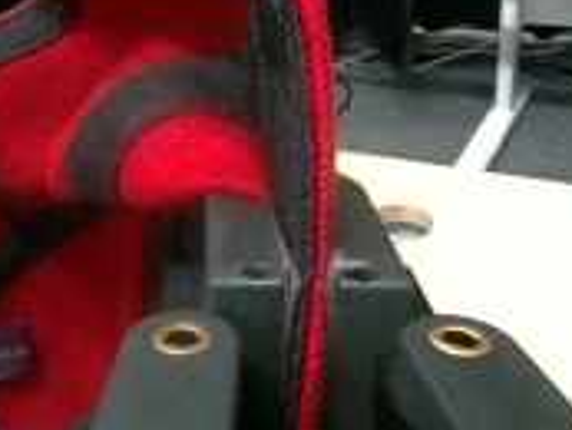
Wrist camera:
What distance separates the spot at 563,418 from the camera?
6.4 cm
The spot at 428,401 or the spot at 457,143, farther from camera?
the spot at 457,143
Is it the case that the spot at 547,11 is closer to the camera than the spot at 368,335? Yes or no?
no
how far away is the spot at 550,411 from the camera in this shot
6.5 cm
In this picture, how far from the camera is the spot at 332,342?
8.2 cm
